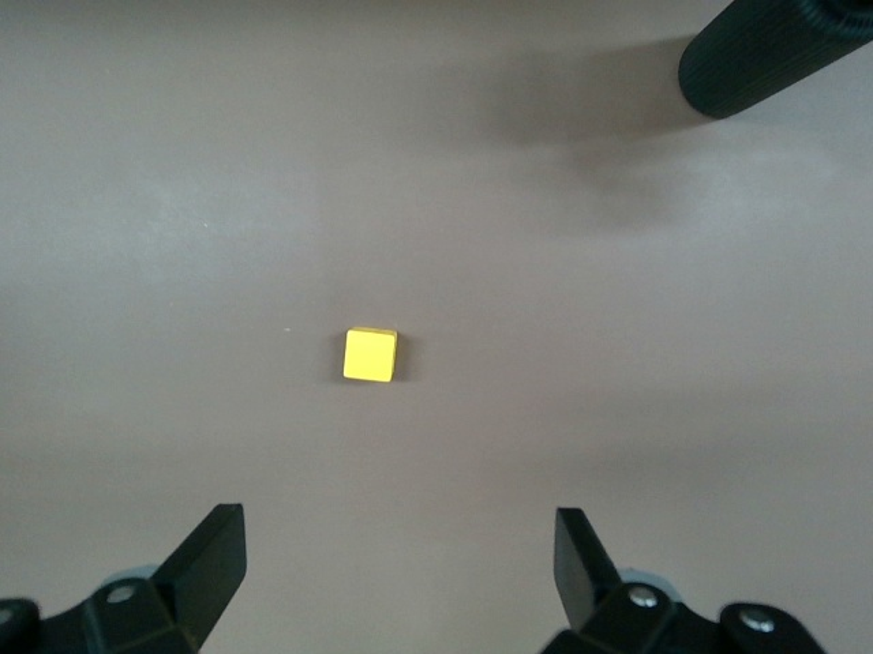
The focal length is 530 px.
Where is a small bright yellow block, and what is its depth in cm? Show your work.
Location: (371, 348)
Opposite edges: (367, 379), (373, 329)
Size in the image = √((373 − 367)² + (379 − 329)²) = 50 px
Real size ≈ 5.2 cm
Distance = focal length × real size / size in the image = 530 × 5.2 / 50 = 55.1 cm
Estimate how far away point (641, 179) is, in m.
0.58
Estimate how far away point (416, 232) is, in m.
0.58
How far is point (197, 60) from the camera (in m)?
0.56
